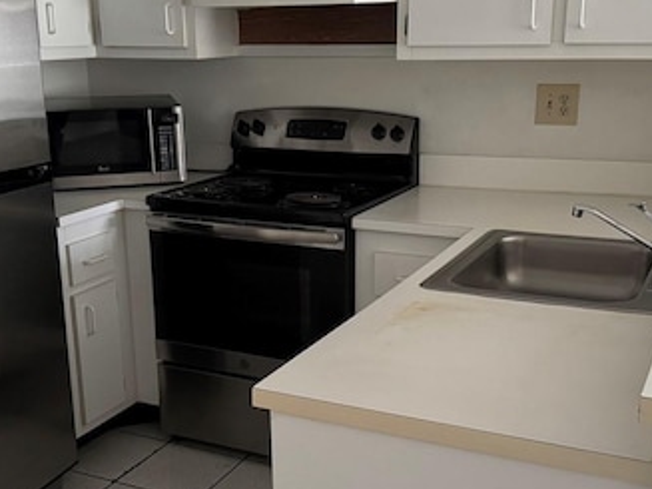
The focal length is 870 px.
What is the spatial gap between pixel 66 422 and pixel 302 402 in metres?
1.53

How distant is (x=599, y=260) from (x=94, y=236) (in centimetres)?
160

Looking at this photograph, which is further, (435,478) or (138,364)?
(138,364)

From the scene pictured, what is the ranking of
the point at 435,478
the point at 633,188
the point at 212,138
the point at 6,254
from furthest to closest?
the point at 212,138 → the point at 633,188 → the point at 6,254 → the point at 435,478

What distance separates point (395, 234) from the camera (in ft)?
8.49

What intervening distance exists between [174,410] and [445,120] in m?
1.39

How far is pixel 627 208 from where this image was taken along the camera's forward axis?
2.68 meters

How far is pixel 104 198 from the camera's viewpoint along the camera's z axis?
2976mm

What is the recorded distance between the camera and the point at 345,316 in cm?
267

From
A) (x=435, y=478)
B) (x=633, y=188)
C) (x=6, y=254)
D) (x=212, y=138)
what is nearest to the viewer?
(x=435, y=478)

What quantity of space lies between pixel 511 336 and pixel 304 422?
1.44 ft

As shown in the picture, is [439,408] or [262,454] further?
[262,454]

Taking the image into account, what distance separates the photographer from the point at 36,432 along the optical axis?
250 cm

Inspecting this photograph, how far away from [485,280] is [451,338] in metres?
0.70

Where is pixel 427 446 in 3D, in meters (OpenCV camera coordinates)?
(0.15, 0.30, 1.28)

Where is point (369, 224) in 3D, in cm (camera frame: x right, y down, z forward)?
(13, -6, 259)

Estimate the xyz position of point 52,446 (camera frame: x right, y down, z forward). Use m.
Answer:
(-0.82, 0.61, 2.58)

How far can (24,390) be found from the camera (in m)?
2.44

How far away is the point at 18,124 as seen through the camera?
2344mm

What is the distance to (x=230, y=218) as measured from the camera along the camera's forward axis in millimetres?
2770

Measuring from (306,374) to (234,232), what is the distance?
1.39m

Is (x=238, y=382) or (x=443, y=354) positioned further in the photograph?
(x=238, y=382)

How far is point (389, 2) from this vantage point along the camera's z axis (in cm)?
284
